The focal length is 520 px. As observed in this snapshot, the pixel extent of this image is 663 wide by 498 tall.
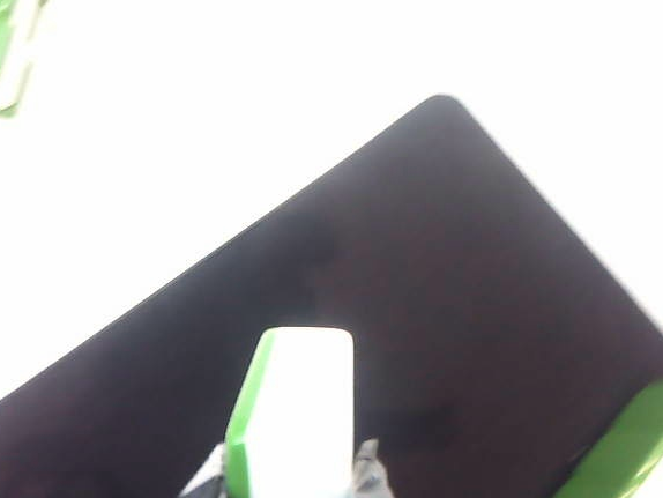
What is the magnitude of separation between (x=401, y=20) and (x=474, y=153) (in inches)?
3.90

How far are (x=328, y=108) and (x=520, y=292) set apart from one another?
5.88 inches

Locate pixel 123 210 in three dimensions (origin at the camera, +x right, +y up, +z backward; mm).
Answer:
(-102, 19, -261)

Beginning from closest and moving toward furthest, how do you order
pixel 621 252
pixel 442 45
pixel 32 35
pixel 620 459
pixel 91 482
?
pixel 91 482 < pixel 620 459 < pixel 32 35 < pixel 621 252 < pixel 442 45

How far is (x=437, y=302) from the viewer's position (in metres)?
0.27

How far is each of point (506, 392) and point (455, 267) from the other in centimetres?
6.9

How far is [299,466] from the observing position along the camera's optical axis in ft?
0.32

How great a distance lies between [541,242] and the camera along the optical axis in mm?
298

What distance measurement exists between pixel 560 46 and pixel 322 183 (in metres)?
0.20

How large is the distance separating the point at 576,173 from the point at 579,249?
51 mm

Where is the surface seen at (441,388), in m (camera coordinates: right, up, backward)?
(0.055, -0.069, -0.258)

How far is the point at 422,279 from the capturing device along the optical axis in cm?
27.6

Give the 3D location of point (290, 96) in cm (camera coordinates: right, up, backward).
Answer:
(-2.3, 8.7, -30.1)

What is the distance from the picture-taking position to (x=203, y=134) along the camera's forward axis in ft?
0.93

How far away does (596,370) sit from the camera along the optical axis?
0.914 feet

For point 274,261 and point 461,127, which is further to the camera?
point 461,127

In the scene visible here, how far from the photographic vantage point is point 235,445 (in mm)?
99

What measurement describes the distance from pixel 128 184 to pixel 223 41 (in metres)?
0.10

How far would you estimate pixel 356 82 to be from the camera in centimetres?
31.2

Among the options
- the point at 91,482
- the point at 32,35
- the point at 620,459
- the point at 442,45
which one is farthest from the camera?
the point at 442,45

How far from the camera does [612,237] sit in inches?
12.29

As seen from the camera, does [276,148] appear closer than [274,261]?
No

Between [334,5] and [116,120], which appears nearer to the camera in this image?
[116,120]
